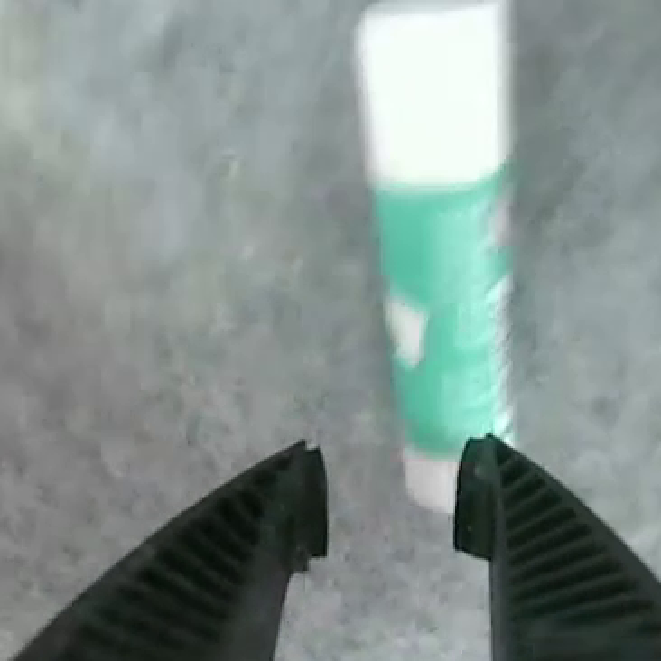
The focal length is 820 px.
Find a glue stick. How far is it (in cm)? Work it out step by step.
Location: (437, 242)
Opposite edges: (380, 251), (508, 251)
Span in the image = 508 - 380 = 128 px
True span: about 2.0 cm
Distance = focal length * true span / span in the image = 820 * 2.0 / 128 = 12.8 cm
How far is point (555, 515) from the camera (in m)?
0.110
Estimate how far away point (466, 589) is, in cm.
17.5
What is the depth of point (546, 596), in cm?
9.6
